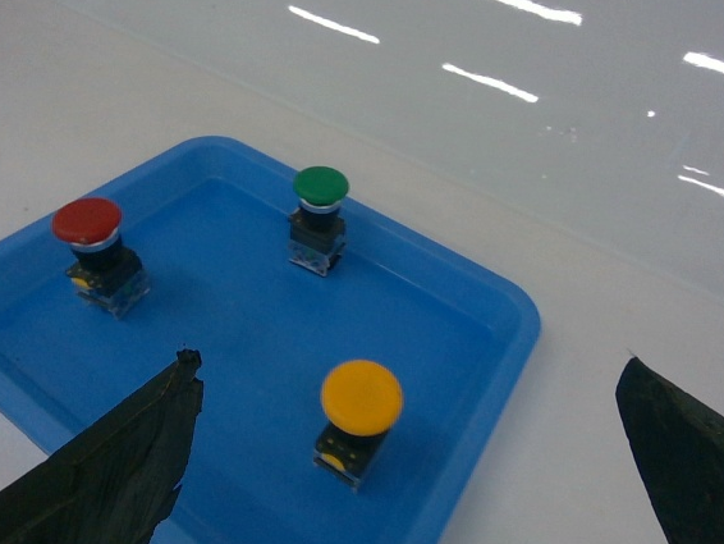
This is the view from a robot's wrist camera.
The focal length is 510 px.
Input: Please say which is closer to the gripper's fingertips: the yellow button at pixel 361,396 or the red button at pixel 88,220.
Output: the yellow button
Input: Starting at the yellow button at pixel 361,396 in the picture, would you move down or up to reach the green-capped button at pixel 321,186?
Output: up
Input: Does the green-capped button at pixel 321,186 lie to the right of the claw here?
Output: no
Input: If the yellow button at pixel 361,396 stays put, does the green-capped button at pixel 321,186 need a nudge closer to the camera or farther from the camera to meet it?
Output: closer
